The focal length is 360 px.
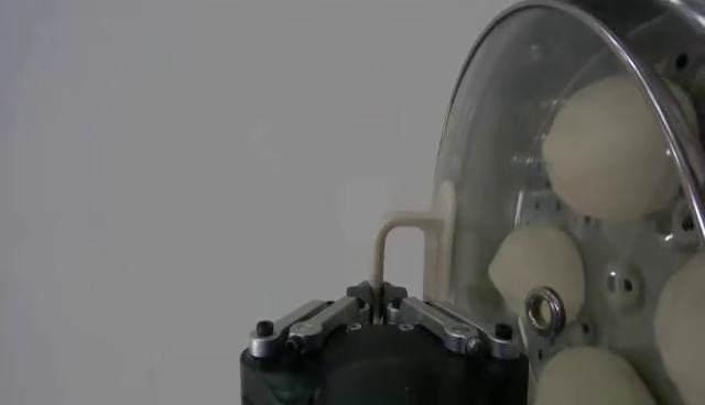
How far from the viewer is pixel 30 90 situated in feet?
1.75

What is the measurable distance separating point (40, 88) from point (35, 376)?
44.3cm

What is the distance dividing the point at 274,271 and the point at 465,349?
0.45m

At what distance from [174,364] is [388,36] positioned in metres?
0.61

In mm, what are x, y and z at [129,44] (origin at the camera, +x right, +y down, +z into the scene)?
(-332, -235, 529)

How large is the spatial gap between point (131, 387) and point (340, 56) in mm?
611

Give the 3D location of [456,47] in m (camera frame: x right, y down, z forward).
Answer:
(0.159, -0.243, 0.561)

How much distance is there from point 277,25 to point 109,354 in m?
0.57

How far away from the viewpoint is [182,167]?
0.55 meters

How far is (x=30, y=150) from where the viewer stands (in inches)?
21.30

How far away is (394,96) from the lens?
0.56 metres

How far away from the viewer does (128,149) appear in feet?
1.79

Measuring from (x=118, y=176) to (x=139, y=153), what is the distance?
48 mm

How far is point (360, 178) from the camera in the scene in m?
0.56

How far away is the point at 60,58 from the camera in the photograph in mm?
528

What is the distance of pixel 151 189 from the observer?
551 mm

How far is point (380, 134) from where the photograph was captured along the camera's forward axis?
55.9 centimetres

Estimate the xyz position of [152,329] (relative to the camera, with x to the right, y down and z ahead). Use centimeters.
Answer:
(-31.7, 19.7, 56.4)
